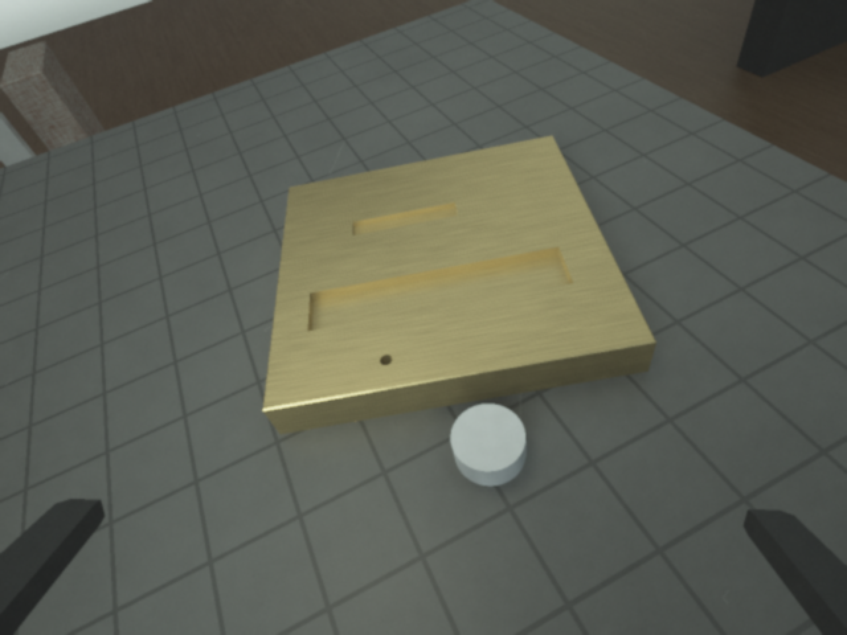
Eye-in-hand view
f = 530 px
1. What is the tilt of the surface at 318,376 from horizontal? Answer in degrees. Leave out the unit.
0
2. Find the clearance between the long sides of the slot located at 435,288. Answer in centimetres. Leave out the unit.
2.3
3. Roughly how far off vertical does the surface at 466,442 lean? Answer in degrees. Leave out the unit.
90
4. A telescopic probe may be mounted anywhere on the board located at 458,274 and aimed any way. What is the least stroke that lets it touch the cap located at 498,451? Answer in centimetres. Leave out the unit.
0.9
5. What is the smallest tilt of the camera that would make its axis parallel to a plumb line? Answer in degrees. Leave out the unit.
42
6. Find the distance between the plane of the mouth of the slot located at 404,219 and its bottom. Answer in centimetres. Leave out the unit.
0.3
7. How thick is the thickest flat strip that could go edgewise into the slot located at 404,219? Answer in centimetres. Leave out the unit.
1.1
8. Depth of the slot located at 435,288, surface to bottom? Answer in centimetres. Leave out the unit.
0.5
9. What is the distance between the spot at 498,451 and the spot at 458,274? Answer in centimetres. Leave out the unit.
8.7
